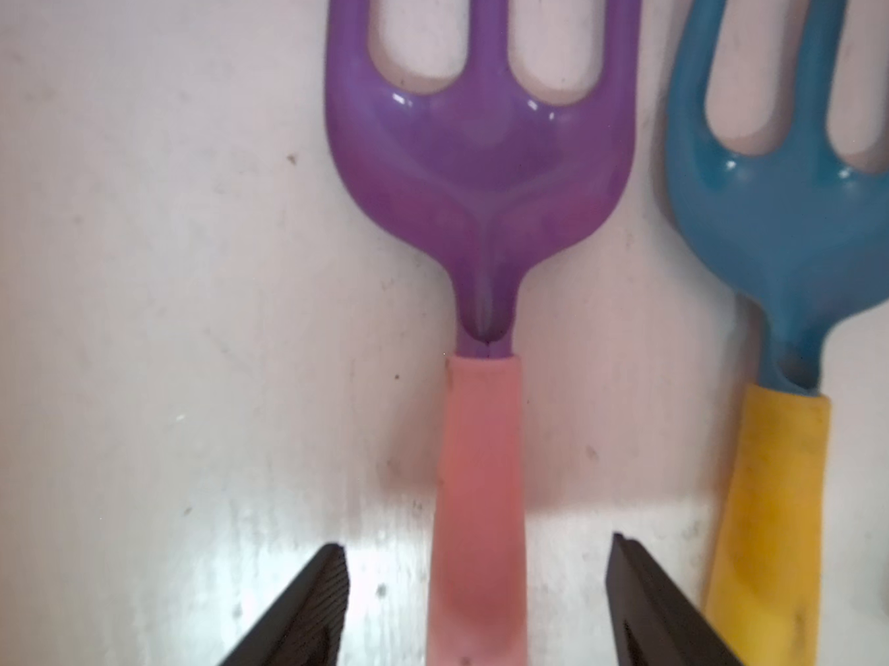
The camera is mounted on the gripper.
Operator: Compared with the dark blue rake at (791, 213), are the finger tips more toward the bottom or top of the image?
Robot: Bottom
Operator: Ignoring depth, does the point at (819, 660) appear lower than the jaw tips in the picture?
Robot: Yes
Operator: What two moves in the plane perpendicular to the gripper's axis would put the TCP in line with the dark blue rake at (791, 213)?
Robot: 7.6 centimetres right, 5.9 centimetres up
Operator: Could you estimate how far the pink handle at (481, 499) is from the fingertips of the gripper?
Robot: About 1.5 centimetres
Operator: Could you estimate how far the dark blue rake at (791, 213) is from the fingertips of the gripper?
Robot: About 10.7 centimetres
